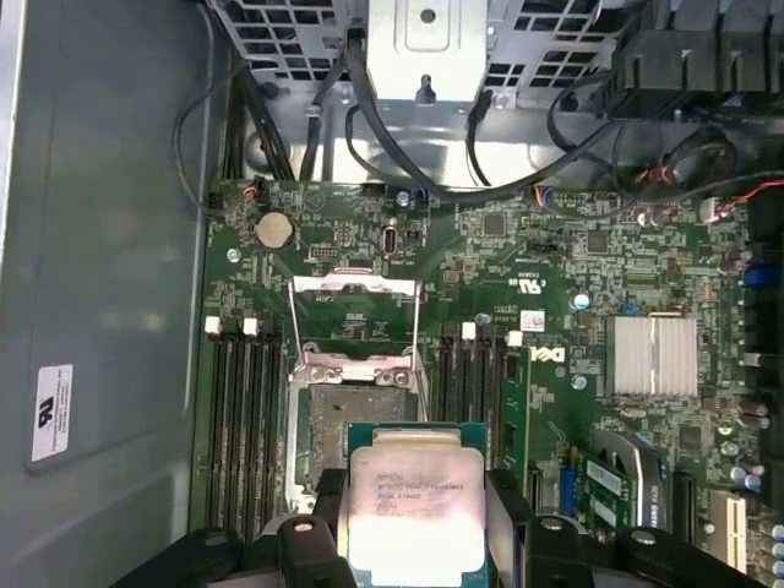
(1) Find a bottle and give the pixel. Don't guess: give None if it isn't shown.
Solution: None
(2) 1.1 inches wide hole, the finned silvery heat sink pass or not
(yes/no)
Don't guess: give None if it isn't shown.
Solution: no
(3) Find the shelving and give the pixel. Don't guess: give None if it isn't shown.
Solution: None
